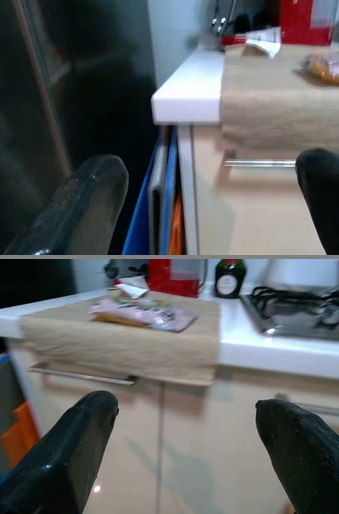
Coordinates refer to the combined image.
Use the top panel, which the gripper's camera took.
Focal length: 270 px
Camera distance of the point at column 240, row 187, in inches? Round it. I'd say 16 inches.
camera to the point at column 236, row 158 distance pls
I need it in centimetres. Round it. The depth is 38 centimetres.
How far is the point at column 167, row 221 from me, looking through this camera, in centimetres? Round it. Roughly 32 centimetres.
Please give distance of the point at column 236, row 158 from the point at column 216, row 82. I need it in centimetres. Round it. My estimate is 11 centimetres.
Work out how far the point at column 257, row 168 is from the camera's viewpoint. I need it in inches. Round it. Maybe 15 inches.
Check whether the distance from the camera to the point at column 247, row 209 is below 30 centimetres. No
